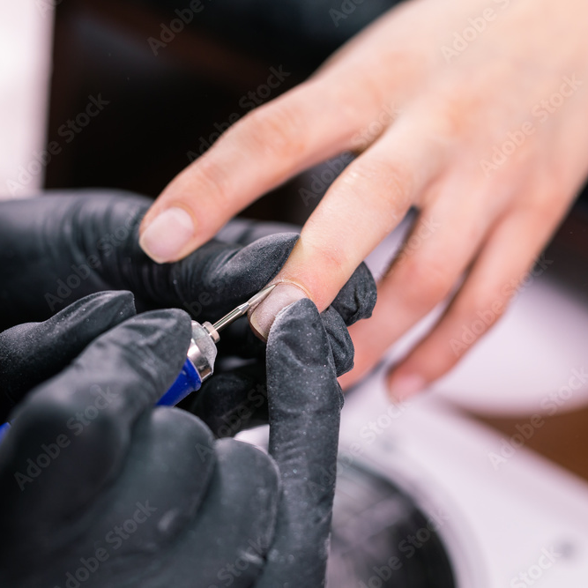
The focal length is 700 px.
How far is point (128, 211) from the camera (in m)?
0.192
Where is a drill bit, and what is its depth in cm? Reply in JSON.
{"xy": [238, 312], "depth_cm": 14.4}
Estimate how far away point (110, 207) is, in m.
0.195
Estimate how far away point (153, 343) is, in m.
0.127
